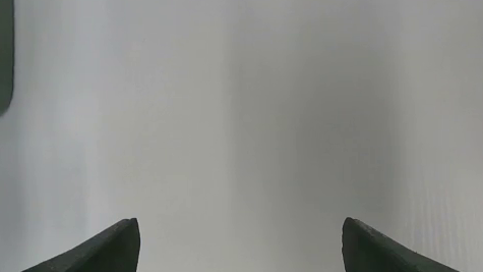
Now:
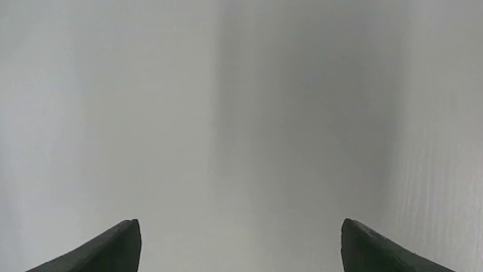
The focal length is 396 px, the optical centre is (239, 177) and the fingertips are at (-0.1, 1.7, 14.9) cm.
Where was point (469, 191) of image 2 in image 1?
[459, 207]
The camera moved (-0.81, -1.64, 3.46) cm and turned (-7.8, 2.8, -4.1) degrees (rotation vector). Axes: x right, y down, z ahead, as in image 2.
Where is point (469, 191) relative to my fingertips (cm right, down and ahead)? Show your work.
Match in image 1: (459, 207)
Lens distortion: small
With the camera's turn undone = (459, 207) rotated by (7.8, -2.8, 4.1) degrees = (433, 168)
Disparity in x = 433 − 469 = -36 px
Pixels from centre = 433 − 239 = 194 px
Depth = (focal length × move right − pixels from centre × move ahead) / disparity = (396 × (-0.81) − 194 × 3.46) / (-36) = (-320.76 − 671.24) / (-36) = -992 / (-36) = 27.6 cm
Right of the camera ≈ 16.3 cm
Down from the camera ≈ 1.0 cm
From the fingertips = (right, down, depth) − fingertips = (16.3, 1.0, 27.6) − (-0.1, 1.7, 14.9) = (16.4, -0.7, 12.7) cm
Would the fingertips close on that exact spot? no
